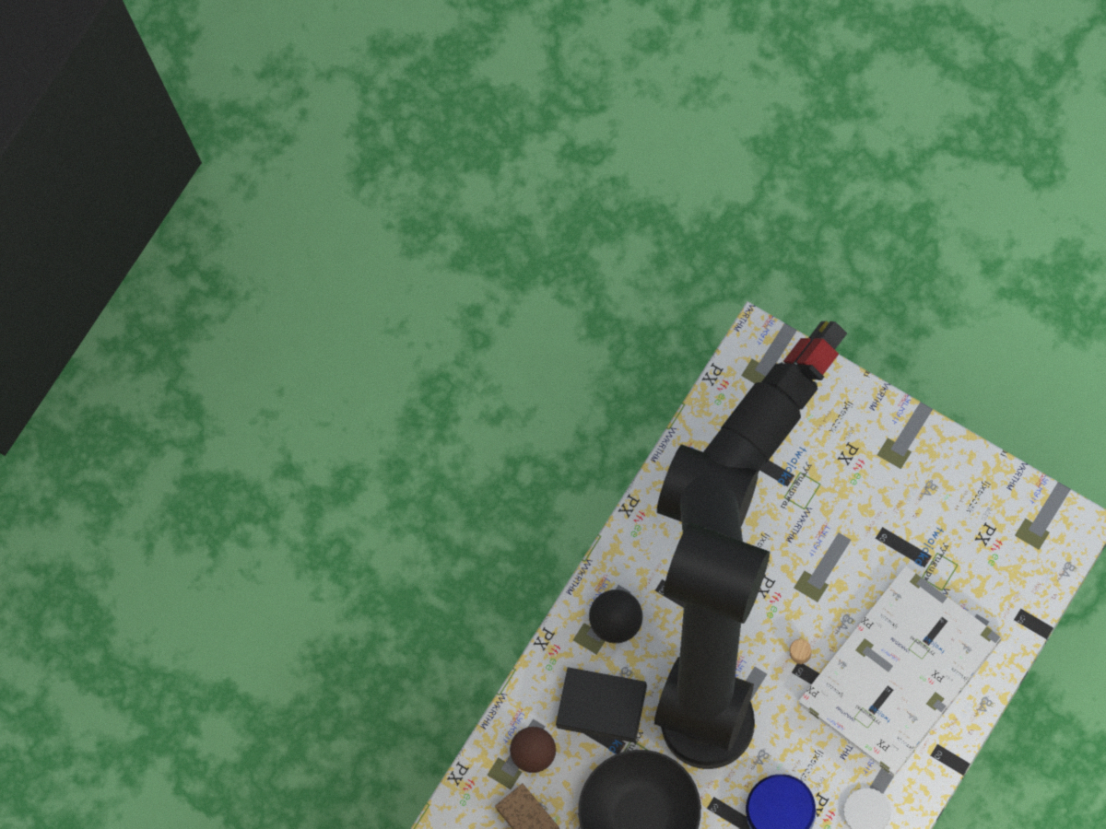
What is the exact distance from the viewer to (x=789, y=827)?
5.242 metres

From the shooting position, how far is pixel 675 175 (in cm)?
620.5

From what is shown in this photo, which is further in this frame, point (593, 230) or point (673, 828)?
point (593, 230)

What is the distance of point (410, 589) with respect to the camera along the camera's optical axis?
6078mm

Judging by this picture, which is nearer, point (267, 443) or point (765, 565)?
point (765, 565)

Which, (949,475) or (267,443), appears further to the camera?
(267,443)

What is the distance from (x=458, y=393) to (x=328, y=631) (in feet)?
1.269

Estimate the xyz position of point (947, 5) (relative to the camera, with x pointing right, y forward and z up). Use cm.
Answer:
(56.8, 624.1, 58.9)

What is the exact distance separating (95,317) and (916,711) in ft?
4.981

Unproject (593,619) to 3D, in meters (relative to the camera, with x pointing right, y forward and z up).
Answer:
(0.049, 5.309, -0.252)

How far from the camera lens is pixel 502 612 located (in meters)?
6.059

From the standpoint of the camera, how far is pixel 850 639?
5308 millimetres

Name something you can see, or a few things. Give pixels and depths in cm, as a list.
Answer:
- ball [533, 749]: 526.8 cm
- cylinder [800, 651]: 530.6 cm

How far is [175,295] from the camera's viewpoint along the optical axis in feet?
20.391

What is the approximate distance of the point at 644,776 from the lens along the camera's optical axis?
5.298 metres

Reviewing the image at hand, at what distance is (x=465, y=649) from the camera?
19.848 ft

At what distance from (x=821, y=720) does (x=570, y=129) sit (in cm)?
125.4

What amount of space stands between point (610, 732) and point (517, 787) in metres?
0.132
